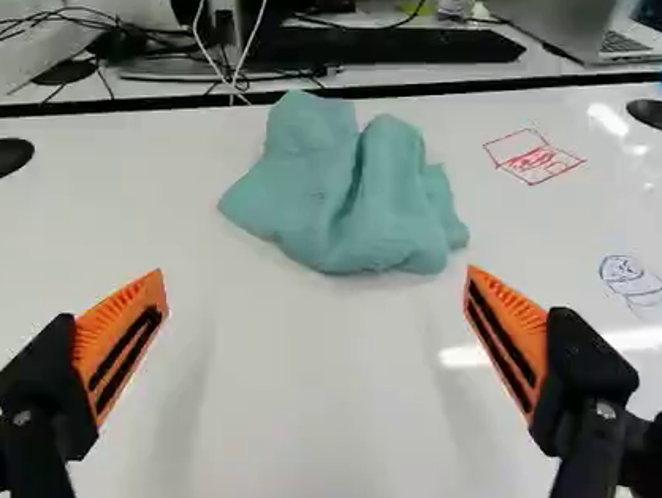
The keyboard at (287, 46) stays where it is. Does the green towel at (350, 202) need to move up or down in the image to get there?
up
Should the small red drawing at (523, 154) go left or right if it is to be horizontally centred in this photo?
left
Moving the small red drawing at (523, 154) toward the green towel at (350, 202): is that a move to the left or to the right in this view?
left
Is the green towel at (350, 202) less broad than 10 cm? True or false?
False.
